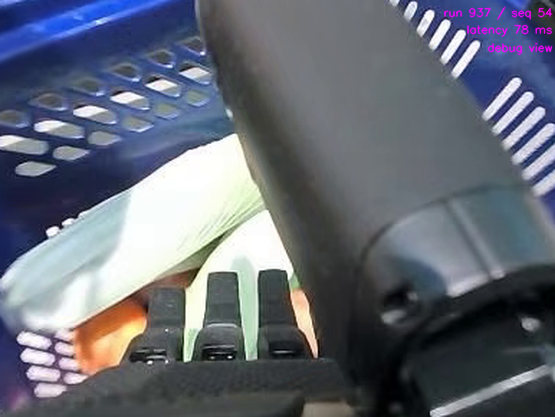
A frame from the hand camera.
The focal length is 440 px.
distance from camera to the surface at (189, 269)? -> 0.373 meters
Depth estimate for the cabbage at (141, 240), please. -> 0.335 meters
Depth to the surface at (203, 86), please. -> 0.369 meters
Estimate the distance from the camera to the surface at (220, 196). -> 0.370 meters
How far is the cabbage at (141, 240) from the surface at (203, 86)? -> 0.138 meters
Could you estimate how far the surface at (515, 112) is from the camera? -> 0.336 meters
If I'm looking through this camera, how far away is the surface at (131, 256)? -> 0.330 meters
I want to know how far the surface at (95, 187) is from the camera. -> 0.370 meters
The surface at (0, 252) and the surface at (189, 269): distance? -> 0.142 meters
